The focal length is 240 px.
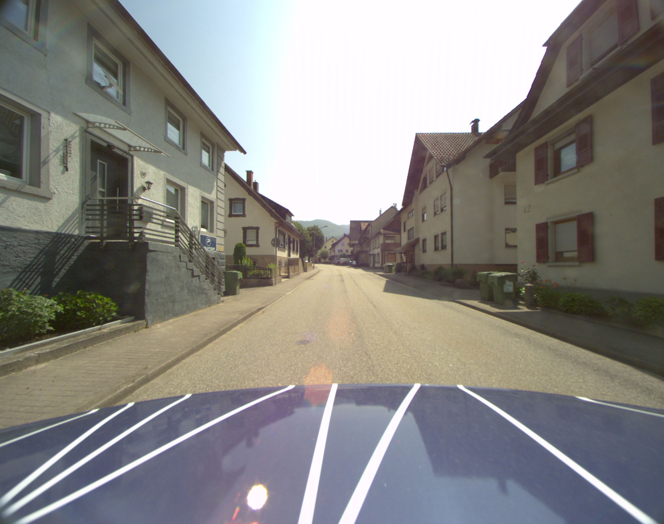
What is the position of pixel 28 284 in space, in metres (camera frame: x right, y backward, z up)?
(-5.33, -4.36, -0.39)

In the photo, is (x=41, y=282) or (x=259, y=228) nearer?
(x=41, y=282)

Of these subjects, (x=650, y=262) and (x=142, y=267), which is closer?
(x=142, y=267)

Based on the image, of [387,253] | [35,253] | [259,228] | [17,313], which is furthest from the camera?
[387,253]

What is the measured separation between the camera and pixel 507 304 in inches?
314

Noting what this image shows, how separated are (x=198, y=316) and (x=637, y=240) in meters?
11.8

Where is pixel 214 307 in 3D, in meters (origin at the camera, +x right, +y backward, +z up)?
(-3.85, -8.04, -1.49)

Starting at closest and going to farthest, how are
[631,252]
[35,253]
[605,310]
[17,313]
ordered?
[17,313]
[35,253]
[631,252]
[605,310]

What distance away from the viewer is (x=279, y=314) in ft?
25.6

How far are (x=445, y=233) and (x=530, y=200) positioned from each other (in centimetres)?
800

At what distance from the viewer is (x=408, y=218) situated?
26.4m

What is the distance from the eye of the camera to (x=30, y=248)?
435 cm

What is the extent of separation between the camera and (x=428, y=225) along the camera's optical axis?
68.5ft

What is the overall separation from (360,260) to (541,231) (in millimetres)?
58015

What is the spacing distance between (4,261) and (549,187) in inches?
560

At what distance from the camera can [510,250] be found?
613 inches

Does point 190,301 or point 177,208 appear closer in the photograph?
point 190,301

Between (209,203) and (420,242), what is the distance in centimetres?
1853

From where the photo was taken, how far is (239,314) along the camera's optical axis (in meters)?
7.42

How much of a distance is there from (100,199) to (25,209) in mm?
1632

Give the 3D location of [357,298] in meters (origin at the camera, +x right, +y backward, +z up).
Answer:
(1.09, -10.26, -1.56)

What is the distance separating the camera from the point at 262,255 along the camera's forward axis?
788 inches

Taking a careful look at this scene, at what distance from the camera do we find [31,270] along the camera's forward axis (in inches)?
172
